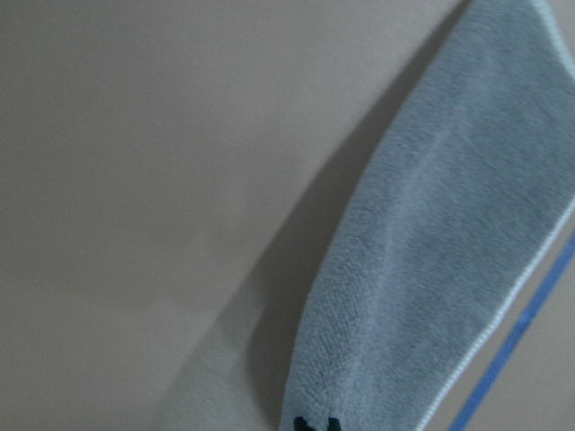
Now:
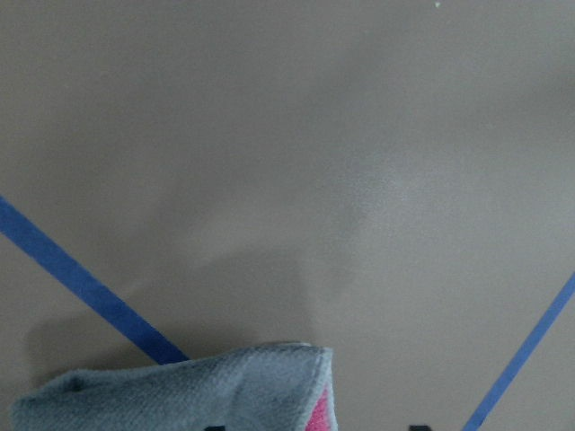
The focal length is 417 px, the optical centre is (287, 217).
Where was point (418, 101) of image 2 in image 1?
out of view
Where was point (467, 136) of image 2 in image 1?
out of view
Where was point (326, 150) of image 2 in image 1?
out of view
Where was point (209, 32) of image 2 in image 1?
out of view
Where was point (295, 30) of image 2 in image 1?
out of view
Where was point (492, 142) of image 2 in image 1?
out of view
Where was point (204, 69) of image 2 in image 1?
out of view
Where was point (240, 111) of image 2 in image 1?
out of view
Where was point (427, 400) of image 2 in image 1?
out of view
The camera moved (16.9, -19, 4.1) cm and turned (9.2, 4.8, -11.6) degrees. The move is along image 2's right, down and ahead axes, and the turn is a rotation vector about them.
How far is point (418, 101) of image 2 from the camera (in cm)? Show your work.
Same point in image 1: out of view, so can't triangulate
Depth by eye ≈ 22.5 cm
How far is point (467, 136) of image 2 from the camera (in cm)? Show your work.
Same point in image 1: out of view, so can't triangulate
Depth by eye ≈ 23.6 cm
